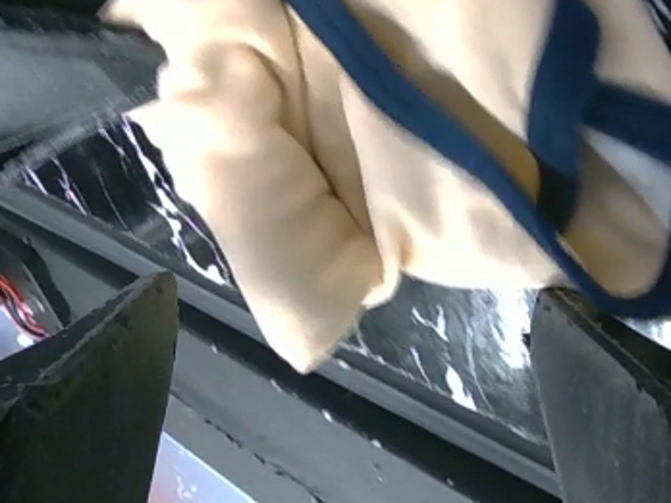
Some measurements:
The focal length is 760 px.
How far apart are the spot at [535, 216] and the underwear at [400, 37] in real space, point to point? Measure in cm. Roughly 3.6 centimetres.
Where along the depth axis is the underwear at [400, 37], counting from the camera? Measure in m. Maybe 0.117 metres.
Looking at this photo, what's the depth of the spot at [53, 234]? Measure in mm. The camera is 388 millimetres from the spot at [53, 234].
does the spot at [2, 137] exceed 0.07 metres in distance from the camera Yes.
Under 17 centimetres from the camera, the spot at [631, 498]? Yes.
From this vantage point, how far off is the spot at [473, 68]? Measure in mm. Close to 109 millimetres.
